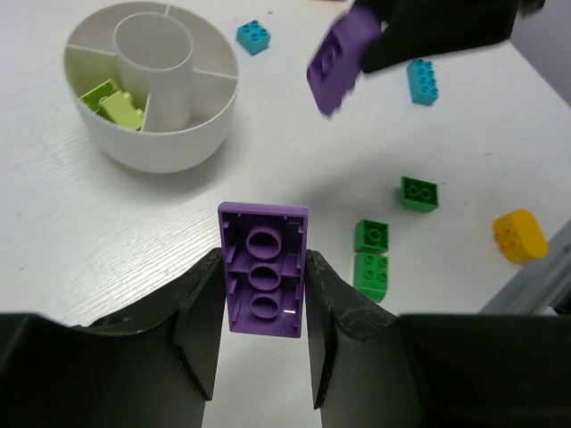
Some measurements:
Q1. From this photo, how wide is the bright green lego at (419, 195)? Reply in plain English.
A1. Just about 3.6cm.

Q2. Find the depth of the purple brick at (264, 236). Reply in plain English.
A2. Looks like 13.7cm.

Q3. Is it the bright green lego at (419, 195) or the round white divided dish at (163, 55) that's farther from the camera? Reply in plain English.
A3. The bright green lego is further away.

